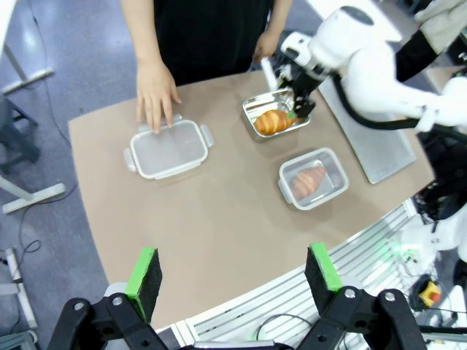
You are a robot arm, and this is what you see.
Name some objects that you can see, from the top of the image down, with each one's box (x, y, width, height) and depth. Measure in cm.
- metal baking tray: [319, 79, 98, 105], 83.3 cm
- metal container: [243, 88, 67, 54], 73.6 cm
- gray stool: [0, 96, 40, 78], 117.7 cm
- croissant: [254, 109, 42, 26], 71.3 cm
- clear plastic container: [124, 116, 90, 63], 68.0 cm
- clear plastic container: [278, 148, 71, 63], 72.4 cm
- croissant: [290, 166, 36, 35], 67.9 cm
- yellow emergency stop button: [419, 281, 22, 27], 78.6 cm

